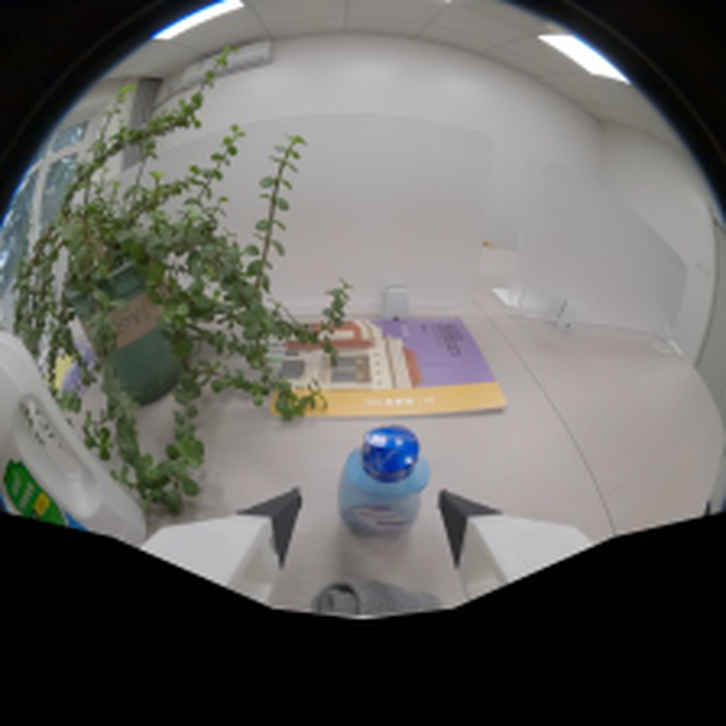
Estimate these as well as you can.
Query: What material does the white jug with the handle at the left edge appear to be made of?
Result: The white jug appears to be made of plastic.
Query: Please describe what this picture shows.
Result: A wide-angle view shows a gripper reaching towards a blue bottle on a pale table, with a leafy plant in a green container, a white jug and a colourful flat printed item nearby.
Query: From where the camera stands, is the smooth white table at pixel (568, 455) or the spot at pixel (299, 588) closer? Reply in plain English.
Result: Checking the smooth white table at pixel (568, 455) against the spot at pixel (299, 588), the one with less depth is the spot at pixel (299, 588).
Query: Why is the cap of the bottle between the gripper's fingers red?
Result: The cap is blue, not red.
